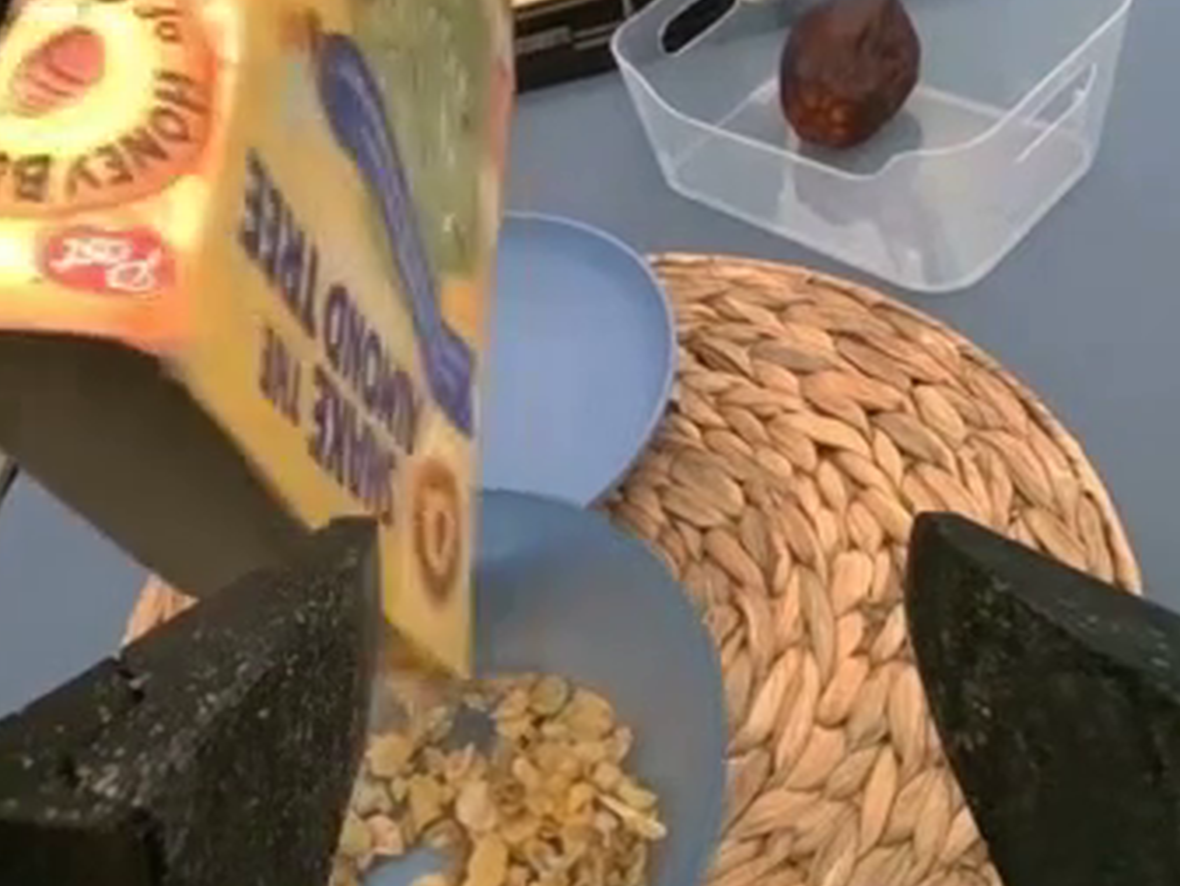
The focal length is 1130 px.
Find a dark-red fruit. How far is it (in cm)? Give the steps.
Pixel: (849, 68)
Edges: (779, 98), (918, 38)
Size in the image = sqrt((918 - 779)^2 + (98 - 38)^2) = 151 px
Physical size ≈ 6.8 cm
Depth = focal length * physical size / size in the image = 1130 * 6.8 / 151 = 50.9 cm
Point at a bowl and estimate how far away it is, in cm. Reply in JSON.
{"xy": [561, 744], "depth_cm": 34.7}
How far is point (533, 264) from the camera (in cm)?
50.3
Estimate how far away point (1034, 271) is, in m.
0.462
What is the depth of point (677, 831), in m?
0.301
